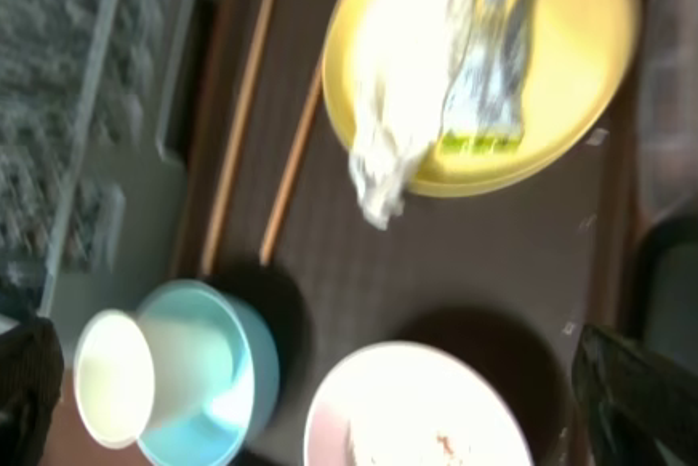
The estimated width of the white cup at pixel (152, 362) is 6.5 centimetres.
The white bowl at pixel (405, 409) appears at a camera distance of 29.2 centimetres.
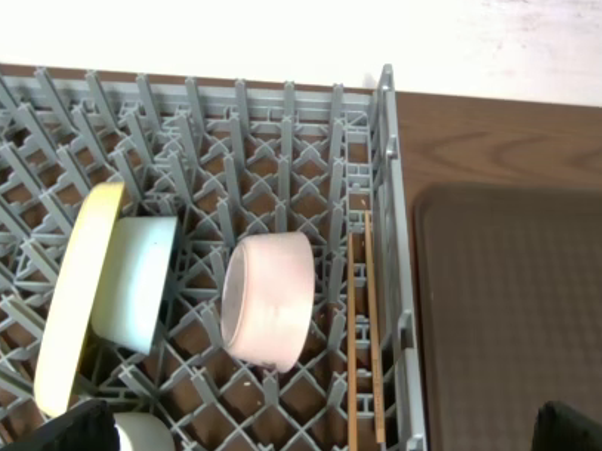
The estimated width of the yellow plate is 2.3 centimetres.
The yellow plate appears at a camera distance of 29.3 centimetres.
